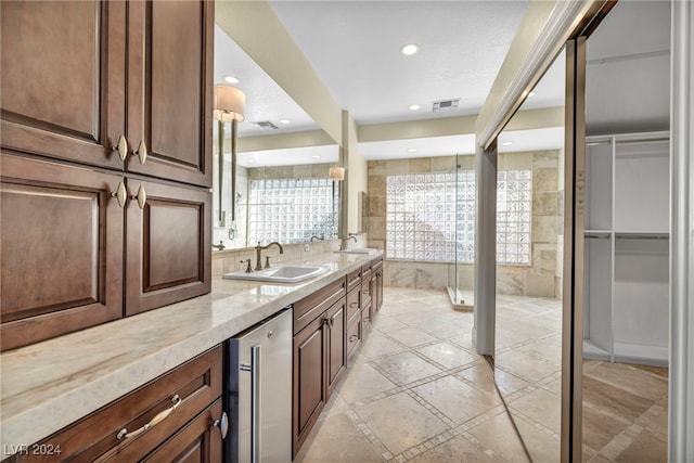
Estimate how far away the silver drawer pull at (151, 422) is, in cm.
67.8
